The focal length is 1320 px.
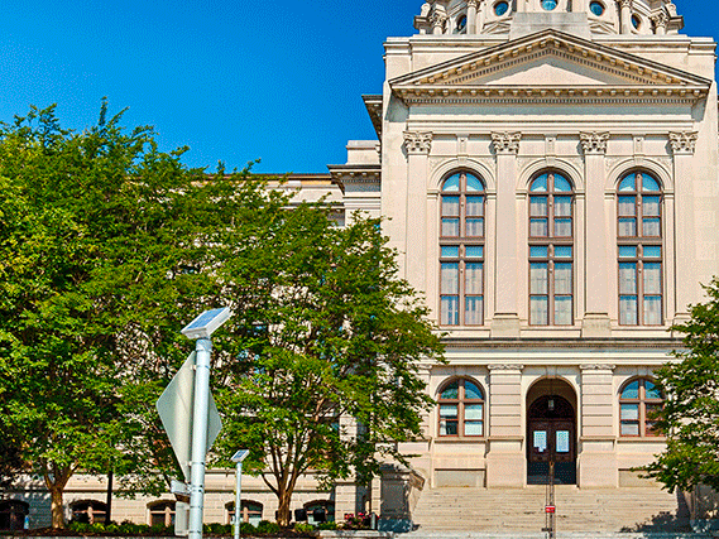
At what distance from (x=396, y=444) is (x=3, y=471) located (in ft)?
43.9

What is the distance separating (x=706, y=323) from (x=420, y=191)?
1901 centimetres

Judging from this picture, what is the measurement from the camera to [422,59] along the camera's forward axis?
60.4 meters

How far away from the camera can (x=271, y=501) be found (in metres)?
58.1

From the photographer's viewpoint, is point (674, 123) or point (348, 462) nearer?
point (348, 462)

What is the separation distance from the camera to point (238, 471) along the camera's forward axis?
112ft

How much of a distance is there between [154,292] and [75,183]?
426 centimetres

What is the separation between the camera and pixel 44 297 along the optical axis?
1447 inches

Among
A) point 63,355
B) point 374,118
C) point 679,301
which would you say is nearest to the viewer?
point 63,355

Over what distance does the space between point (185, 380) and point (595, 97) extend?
46268mm

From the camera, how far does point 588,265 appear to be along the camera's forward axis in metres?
55.3

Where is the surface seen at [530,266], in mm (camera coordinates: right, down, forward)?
(7336, -93, 56364)

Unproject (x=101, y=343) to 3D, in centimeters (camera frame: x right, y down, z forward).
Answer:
(-713, 205, 3884)

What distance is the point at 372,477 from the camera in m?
46.4

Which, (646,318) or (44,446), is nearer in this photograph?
(44,446)

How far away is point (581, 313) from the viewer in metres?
55.0

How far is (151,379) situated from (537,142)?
982 inches

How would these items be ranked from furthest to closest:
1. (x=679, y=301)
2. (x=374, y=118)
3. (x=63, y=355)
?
1. (x=374, y=118)
2. (x=679, y=301)
3. (x=63, y=355)

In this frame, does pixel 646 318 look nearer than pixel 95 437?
No

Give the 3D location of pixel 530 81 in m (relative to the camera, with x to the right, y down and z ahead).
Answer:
(7.49, -8.29, 57.31)

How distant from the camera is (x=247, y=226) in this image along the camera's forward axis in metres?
42.0

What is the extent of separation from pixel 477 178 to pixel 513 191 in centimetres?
189

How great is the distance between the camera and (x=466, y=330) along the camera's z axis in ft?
179
